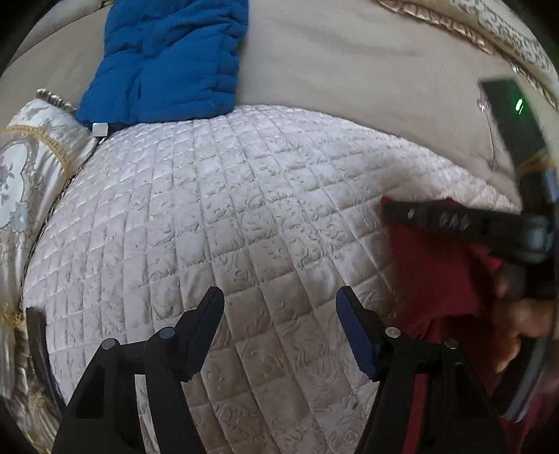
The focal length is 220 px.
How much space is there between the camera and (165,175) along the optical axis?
9.22 inches

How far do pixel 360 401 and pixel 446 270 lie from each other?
12.1 centimetres

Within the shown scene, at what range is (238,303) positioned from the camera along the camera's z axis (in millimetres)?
151

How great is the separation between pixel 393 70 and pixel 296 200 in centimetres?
28.9

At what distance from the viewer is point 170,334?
7.0cm

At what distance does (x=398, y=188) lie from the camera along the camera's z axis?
0.221 metres

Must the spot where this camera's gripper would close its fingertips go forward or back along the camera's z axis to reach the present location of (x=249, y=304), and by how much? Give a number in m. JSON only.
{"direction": "forward", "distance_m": 0.021}

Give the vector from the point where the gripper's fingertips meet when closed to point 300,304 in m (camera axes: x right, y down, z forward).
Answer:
(0.015, 0.017, 0.022)

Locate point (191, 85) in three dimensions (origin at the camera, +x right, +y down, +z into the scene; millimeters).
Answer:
(-147, -248, 272)

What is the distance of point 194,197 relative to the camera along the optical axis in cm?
21.1

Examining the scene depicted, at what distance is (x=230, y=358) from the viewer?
0.128 metres

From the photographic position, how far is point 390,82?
25.2 centimetres

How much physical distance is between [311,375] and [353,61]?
1.376ft

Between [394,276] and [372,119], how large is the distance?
0.959 feet

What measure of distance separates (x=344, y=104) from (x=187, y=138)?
274mm

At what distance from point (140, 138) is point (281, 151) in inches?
10.60

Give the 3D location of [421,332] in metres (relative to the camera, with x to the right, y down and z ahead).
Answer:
(0.100, 0.069, 0.116)

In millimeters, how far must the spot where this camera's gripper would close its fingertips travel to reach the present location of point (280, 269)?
38

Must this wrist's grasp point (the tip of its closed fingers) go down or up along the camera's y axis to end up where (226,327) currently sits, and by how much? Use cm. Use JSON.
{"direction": "down", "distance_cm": 3.1}

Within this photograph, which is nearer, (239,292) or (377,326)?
(377,326)

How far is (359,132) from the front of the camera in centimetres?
30.6

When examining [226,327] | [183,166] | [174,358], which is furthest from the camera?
[183,166]

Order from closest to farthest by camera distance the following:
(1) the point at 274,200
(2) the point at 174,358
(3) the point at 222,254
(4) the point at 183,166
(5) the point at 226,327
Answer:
1. (2) the point at 174,358
2. (5) the point at 226,327
3. (3) the point at 222,254
4. (1) the point at 274,200
5. (4) the point at 183,166

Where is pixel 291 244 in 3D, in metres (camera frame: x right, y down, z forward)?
(0.010, 0.008, 0.181)

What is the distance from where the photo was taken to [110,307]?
0.141 metres

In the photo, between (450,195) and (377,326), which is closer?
(377,326)

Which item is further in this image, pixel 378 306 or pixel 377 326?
pixel 378 306
